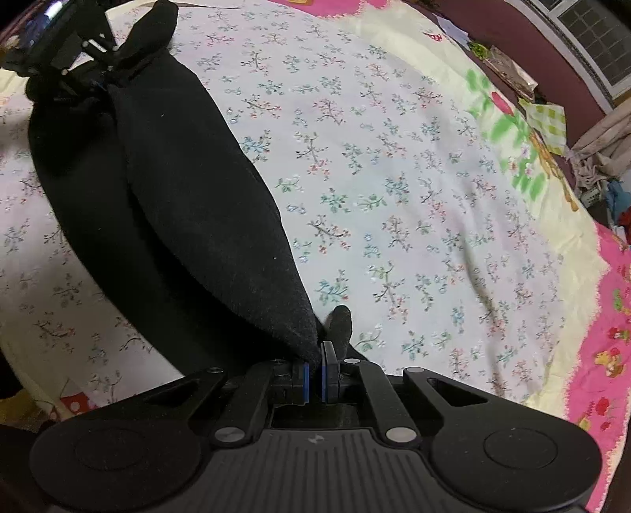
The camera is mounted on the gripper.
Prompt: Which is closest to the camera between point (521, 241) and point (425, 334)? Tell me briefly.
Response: Between point (521, 241) and point (425, 334), the one more in the foreground is point (425, 334).

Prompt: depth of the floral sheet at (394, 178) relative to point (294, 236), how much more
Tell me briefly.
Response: Compared with point (294, 236), the floral sheet at (394, 178) is farther from the lens by 7.3cm.

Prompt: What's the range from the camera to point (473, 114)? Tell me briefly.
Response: Point (473, 114) appears at a camera distance of 49.2cm.

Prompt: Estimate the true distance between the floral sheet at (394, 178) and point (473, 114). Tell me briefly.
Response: Straight-line distance, the floral sheet at (394, 178) to point (473, 114): 31.0cm.

